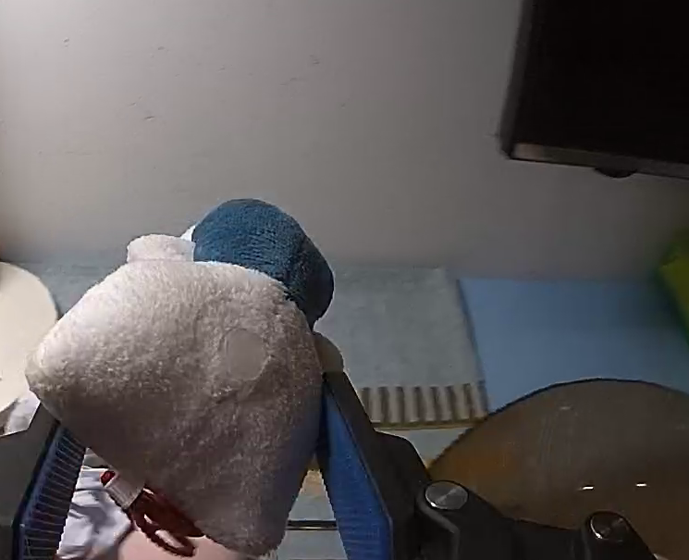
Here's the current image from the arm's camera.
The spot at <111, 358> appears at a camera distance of 9 cm.
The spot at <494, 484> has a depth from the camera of 24 cm.
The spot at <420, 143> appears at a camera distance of 34 cm.
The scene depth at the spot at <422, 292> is 39 cm.
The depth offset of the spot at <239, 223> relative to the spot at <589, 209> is -26 cm.
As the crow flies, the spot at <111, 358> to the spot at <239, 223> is 5 cm.
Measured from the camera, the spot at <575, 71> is 21 cm away.
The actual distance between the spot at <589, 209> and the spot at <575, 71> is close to 20 cm.
